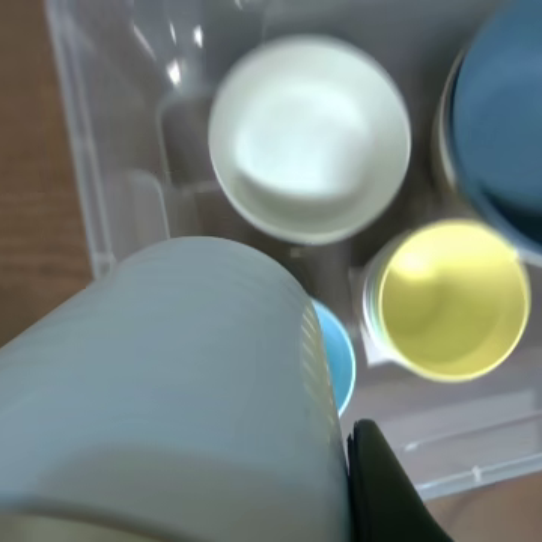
Operator: In image coordinates, must the white bowl at (307,115) move up or down to reach the yellow cup?
a. down b. up
Robot: a
Operator: is the white bowl at (307,115) more than 6 in across
a. No b. Yes
Robot: a
Operator: Would the yellow cup need to be nudged right or left to be horizontally centred in the image?
a. left b. right
Robot: a
Operator: To put the yellow cup where the white bowl at (307,115) is, should it go right or left in the photo?
a. left b. right
Robot: a
